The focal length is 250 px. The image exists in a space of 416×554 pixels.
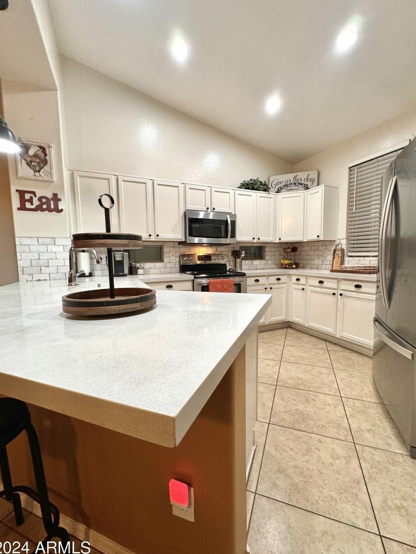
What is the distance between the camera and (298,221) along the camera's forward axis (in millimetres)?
4069

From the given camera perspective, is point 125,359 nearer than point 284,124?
Yes

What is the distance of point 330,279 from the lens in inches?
127

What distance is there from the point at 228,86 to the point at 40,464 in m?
3.61

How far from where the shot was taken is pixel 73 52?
9.64ft

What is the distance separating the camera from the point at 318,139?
12.2 ft

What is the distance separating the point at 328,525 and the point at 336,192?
153 inches

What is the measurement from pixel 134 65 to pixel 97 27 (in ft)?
1.63

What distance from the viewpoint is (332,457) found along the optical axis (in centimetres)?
145

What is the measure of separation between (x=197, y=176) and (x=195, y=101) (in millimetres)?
955

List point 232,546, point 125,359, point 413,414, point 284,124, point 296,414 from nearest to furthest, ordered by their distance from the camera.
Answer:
point 125,359, point 232,546, point 413,414, point 296,414, point 284,124

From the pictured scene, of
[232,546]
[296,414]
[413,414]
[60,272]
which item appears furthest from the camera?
[60,272]

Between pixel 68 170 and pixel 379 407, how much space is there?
3831mm

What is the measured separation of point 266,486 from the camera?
1.29 meters

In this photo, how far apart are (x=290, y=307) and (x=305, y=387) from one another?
71.4 inches

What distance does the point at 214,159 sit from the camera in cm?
403

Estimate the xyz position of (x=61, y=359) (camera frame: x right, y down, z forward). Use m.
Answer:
(-0.30, 0.17, 0.52)

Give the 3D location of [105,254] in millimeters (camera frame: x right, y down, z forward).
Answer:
(-1374, -302, 3410)

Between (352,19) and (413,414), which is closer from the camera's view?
(413,414)

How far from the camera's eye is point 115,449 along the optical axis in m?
0.93

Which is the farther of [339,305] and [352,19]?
[339,305]

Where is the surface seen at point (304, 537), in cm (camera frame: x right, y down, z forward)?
(41, 112, 105)

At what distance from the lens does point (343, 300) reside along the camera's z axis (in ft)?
10.0
